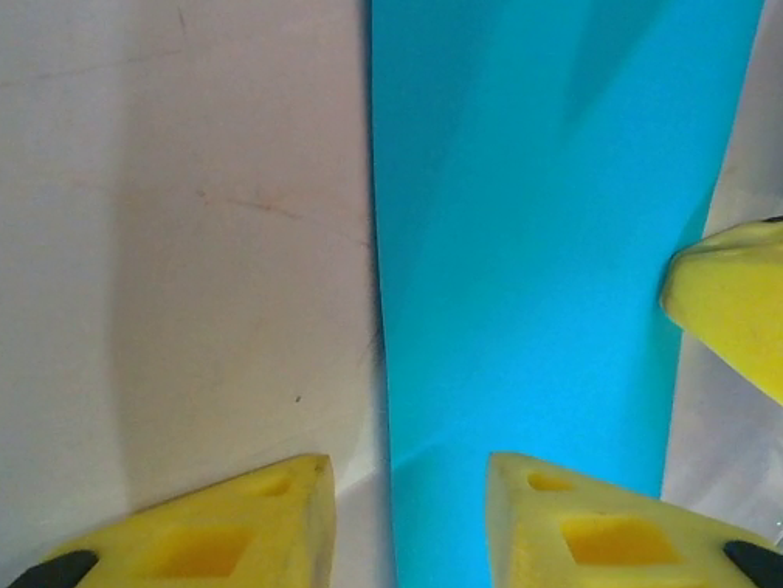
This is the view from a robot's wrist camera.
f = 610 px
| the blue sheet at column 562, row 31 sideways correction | right 2.4 cm |
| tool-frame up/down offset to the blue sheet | up 6.2 cm |
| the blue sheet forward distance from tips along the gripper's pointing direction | 3.4 cm |
